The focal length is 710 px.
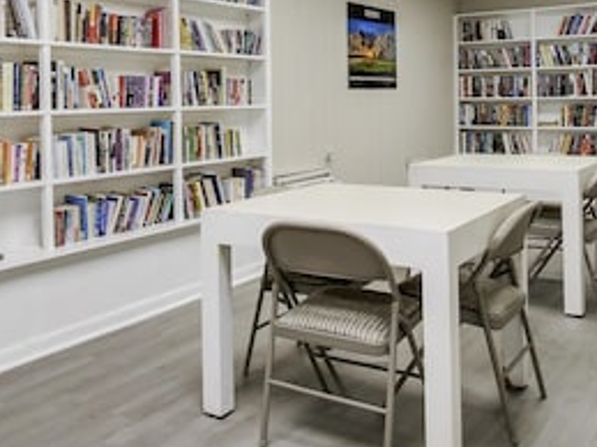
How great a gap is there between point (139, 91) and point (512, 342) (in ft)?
7.76

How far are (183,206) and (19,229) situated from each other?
3.50 ft

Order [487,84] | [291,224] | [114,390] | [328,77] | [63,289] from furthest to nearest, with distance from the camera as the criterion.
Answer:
[487,84] > [328,77] > [63,289] > [114,390] > [291,224]

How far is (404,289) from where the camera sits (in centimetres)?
284

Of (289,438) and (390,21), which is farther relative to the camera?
(390,21)

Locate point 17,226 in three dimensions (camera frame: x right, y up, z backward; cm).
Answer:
(-144, -2, -356)

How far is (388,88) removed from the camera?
7128 millimetres

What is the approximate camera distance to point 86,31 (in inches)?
144

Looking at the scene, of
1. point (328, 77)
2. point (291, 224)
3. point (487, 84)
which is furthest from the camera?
point (487, 84)

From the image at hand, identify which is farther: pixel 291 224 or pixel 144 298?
pixel 144 298

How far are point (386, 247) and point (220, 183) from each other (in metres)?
2.43

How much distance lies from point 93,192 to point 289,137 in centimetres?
195

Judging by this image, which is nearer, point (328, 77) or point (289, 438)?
point (289, 438)

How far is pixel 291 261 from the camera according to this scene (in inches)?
97.0

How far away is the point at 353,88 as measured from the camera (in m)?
6.51

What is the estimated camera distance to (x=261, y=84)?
4986mm

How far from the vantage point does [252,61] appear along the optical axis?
16.1ft

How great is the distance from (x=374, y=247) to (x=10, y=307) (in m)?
2.01

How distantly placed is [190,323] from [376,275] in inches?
77.0

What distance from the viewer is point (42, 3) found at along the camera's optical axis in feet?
10.9

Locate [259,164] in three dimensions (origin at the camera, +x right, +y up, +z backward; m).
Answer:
(-0.29, 0.43, -5.06)

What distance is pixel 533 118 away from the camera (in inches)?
332

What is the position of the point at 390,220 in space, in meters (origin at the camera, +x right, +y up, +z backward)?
(0.31, 0.02, -2.47)
